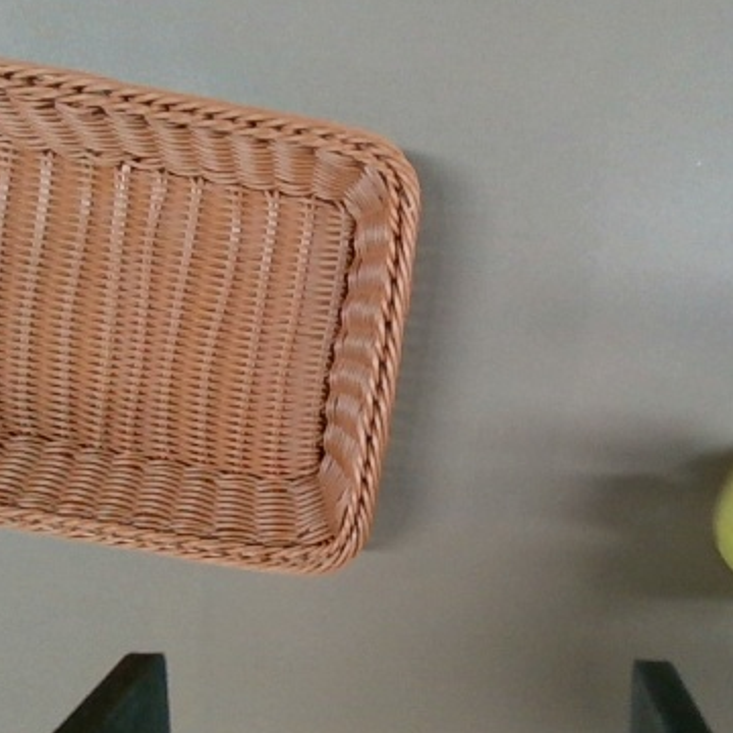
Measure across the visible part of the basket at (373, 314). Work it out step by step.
True span ≈ 24.5 cm
Edges: (41, 530), (115, 82)
Span in pixels = √((115 − 41)² + (530 − 82)²) = 454 px
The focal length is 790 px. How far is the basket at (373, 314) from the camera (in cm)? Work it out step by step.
Distance = focal length × true span ÷ span in pixels = 790 × 24.5 ÷ 454 = 42.6 cm
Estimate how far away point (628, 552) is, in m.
0.52
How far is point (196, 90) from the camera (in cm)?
45.1
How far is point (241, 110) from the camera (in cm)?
39.9
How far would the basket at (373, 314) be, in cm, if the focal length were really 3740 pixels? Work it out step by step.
Distance = focal length × true span ÷ span in pixels = 3740 × 24.5 ÷ 454 = 201.8 cm
